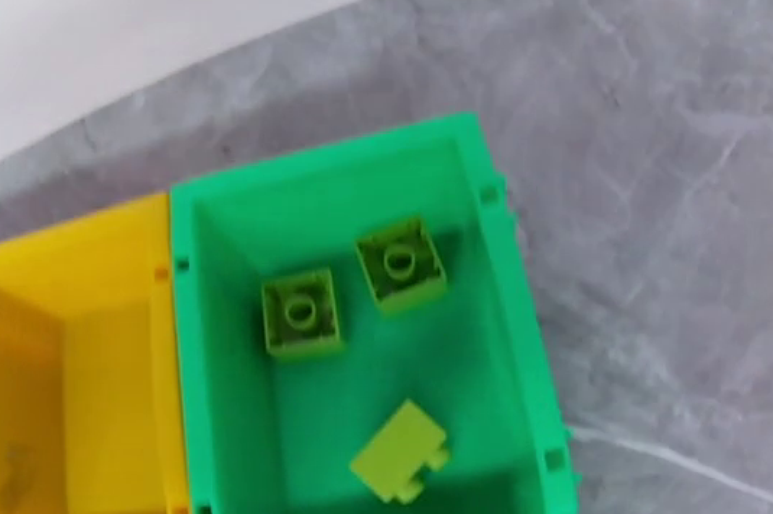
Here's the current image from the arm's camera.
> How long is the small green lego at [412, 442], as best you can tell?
Around 3.3 cm long.
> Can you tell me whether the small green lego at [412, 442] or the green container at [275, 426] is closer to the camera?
The nearer one is the small green lego.
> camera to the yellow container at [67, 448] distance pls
It's roughly 29.4 cm from the lens.
